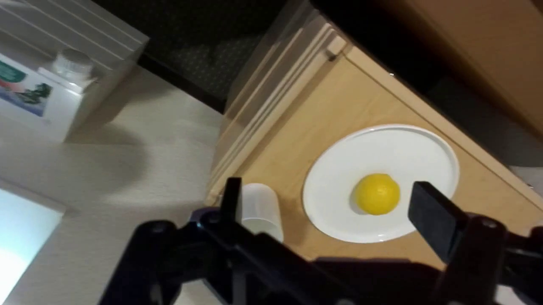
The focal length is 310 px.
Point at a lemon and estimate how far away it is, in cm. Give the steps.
Location: (378, 189)
Edge pixels: (355, 196), (399, 191)
Span in the image = sqrt((399 - 355)**2 + (196 - 191)**2) = 44 px
Actual span ~ 7.2 cm
Depth = focal length * actual span / span in the image = 310 * 7.2 / 44 = 50.7 cm
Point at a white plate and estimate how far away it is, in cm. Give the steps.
Location: (400, 151)
Edge pixels: (323, 232), (433, 133)
Span in the image = sqrt((433 - 323)**2 + (232 - 133)**2) = 148 px
Actual span ~ 26.5 cm
Depth = focal length * actual span / span in the image = 310 * 26.5 / 148 = 55.5 cm
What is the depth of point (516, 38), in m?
0.478
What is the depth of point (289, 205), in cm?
58.8
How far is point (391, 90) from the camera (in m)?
0.459
